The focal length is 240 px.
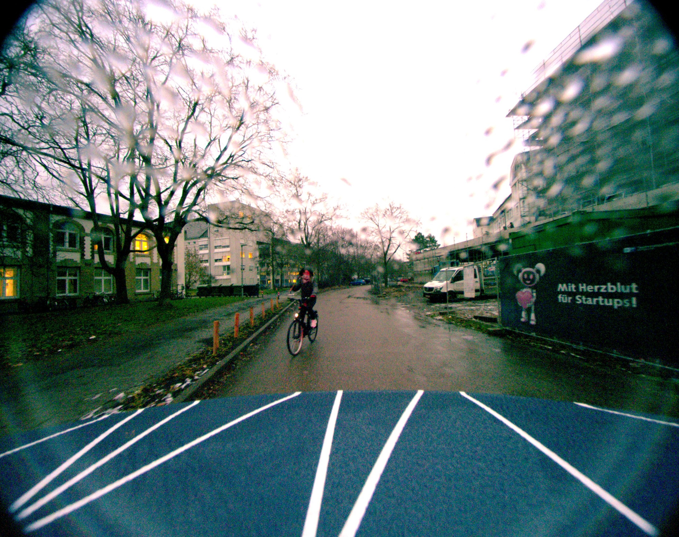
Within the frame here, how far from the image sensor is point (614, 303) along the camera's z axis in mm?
3648

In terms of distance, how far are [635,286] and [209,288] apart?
28069 mm

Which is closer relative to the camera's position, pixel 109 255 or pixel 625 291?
pixel 625 291

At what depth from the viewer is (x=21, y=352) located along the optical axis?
5689mm

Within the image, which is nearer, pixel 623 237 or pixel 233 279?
pixel 623 237

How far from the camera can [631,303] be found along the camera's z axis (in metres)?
3.45

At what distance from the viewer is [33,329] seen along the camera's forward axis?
8.73 m

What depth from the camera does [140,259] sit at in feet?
75.0

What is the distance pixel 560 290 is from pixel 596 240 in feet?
5.57

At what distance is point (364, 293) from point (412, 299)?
27.5 ft

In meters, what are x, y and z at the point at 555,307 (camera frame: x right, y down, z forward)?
(4.15, 0.70, 4.61)

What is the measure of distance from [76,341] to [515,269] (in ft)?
38.5

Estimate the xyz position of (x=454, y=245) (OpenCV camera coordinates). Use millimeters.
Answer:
(15942, -3590, 33418)

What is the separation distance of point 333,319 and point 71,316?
1333 centimetres

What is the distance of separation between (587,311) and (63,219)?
29417mm

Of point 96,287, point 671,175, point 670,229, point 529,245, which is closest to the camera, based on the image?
point 670,229

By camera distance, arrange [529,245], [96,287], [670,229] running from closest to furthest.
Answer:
[670,229] → [529,245] → [96,287]

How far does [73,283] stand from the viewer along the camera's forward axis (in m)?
18.8

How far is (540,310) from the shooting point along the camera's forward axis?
4873 millimetres

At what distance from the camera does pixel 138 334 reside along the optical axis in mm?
7538

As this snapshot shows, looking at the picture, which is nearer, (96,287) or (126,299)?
(126,299)

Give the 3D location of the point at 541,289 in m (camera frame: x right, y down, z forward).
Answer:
(4.15, 0.38, 4.93)

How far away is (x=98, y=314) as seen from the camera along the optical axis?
1226 cm
